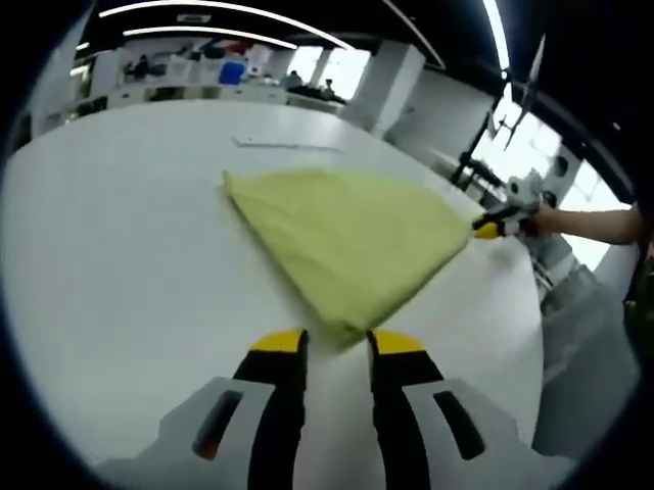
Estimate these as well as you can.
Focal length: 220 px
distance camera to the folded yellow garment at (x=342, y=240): 8.1 inches
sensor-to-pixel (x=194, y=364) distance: 3.2 inches
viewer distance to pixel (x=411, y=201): 14.0 inches
